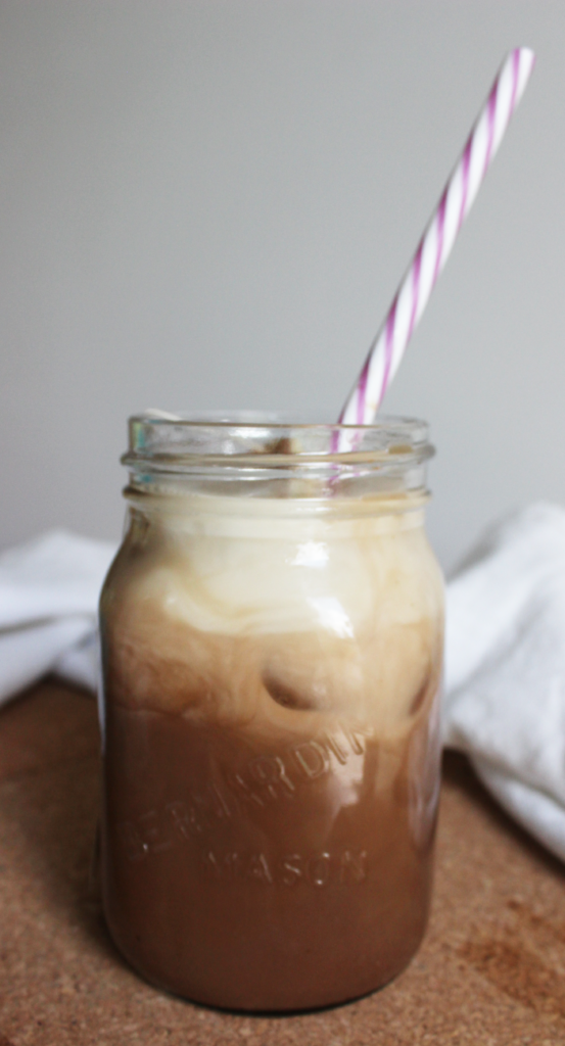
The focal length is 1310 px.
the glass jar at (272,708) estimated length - 14 centimetres
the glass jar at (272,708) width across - 8 centimetres
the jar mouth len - 7 centimetres
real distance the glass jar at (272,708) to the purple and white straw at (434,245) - 11 centimetres
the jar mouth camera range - 30 centimetres
